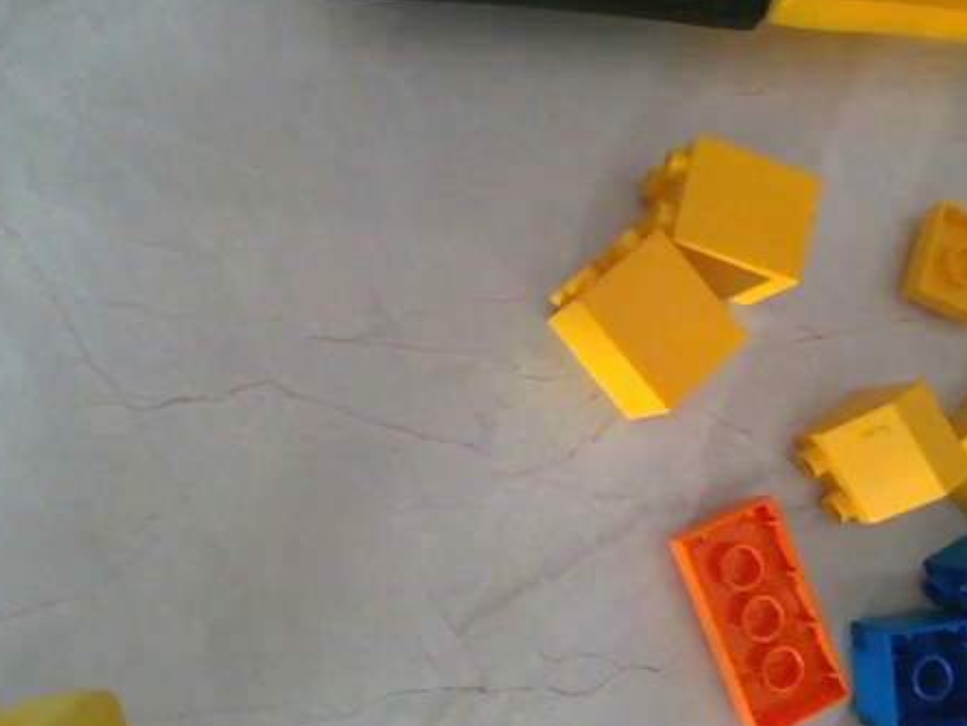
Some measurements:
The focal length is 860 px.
Query: If the orange lego @ [742, 570] were pushed a little toward the right edge of the frame, would it get farther from the centre?
Result: yes
Query: Would the yellow brick @ [887, 453] be on the left or right hand side of a person looking over the camera's shoulder?
Result: right
Query: If the robot was trying to centre the yellow brick @ [887, 453], did its aim overshoot to the left?
Result: yes
Query: Where should a robot be, right or left of the orange lego @ [742, 570], to push it away from the side edge of the picture it's nearest?
Result: right
